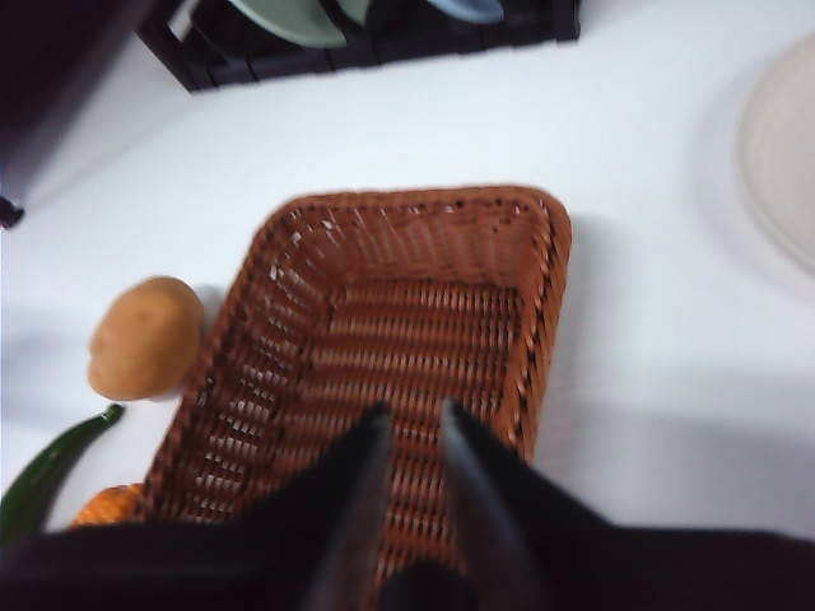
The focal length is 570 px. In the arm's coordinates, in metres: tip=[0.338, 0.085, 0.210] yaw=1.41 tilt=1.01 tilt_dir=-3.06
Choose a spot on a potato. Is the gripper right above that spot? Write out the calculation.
Potato: at (143, 339)
Where the gripper would land: (553, 578)
Offset right in the image ≈ -0.225 m
Offset up in the image ≈ 0.134 m
Image right, in the arm's axes = (cos(yaw), sin(yaw)) = (cos(1.41), sin(1.41)) = (0.160, 0.987)
Image up, in the arm's axes = (-sin(yaw), cos(yaw)) = (-0.987, 0.160)
Move = offset right * image right + offset up * image up = -0.225 * (0.160, 0.987) + 0.134 * (-0.987, 0.160) = (-0.168, -0.201) m
Goal = tip + move = (0.338, 0.085) + (-0.168, -0.201) = (0.170, -0.116) m
Distance to move = sqrt((-0.168)^2 + (-0.201)^2) = 0.262 m
Lined up (within 0.02 m)? 0.262 >= 0.02, so no
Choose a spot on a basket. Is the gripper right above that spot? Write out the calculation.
Basket: at (383, 368)
Where the gripper would land: (553, 578)
Offset right in the image ≈ -0.084 m
Offset up in the image ≈ 0.115 m
Image right, in the arm's axes = (cos(yaw), sin(yaw)) = (cos(1.41), sin(1.41)) = (0.160, 0.987)
Image up, in the arm's axes = (-sin(yaw), cos(yaw)) = (-0.987, 0.160)
Move = offset right * image right + offset up * image up = -0.084 * (0.160, 0.987) + 0.115 * (-0.987, 0.160) = (-0.127, -0.065) m
Goal = tip + move = (0.338, 0.085) + (-0.127, -0.065) = (0.211, 0.020) m
Distance to move = sqrt((-0.127)^2 + (-0.065)^2) = 0.143 m
Lined up (within 0.02 m)? 0.143 >= 0.02, so no
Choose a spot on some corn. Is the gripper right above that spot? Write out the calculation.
Corn: at (108, 507)
Where the gripper would land: (553, 578)
Offset right in the image ≈ -0.237 m
Offset up in the image ≈ 0.040 m
Image right, in the arm's axes = (cos(yaw), sin(yaw)) = (cos(1.41), sin(1.41)) = (0.160, 0.987)
Image up, in the arm's axes = (-sin(yaw), cos(yaw)) = (-0.987, 0.160)
Move = offset right * image right + offset up * image up = -0.237 * (0.160, 0.987) + 0.040 * (-0.987, 0.160) = (-0.077, -0.228) m
Goal = tip + move = (0.338, 0.085) + (-0.077, -0.228) = (0.261, -0.143) m
Distance to move = sqrt((-0.077)^2 + (-0.228)^2) = 0.241 m
Lined up (within 0.02 m)? 0.241 >= 0.02, so no
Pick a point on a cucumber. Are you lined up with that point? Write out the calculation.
Cucumber: at (51, 471)
Where the gripper would land: (553, 578)
Offset right in the image ≈ -0.331 m
Offset up in the image ≈ 0.077 m
Image right, in the arm's axes = (cos(yaw), sin(yaw)) = (cos(1.41), sin(1.41)) = (0.160, 0.987)
Image up, in the arm's axes = (-sin(yaw), cos(yaw)) = (-0.987, 0.160)
Move = offset right * image right + offset up * image up = -0.331 * (0.160, 0.987) + 0.077 * (-0.987, 0.160) = (-0.129, -0.314) m
Goal = tip + move = (0.338, 0.085) + (-0.129, -0.314) = (0.209, -0.229) m
Distance to move = sqrt((-0.129)^2 + (-0.314)^2) = 0.339 m
Lined up (within 0.02 m)? 0.339 >= 0.02, so no
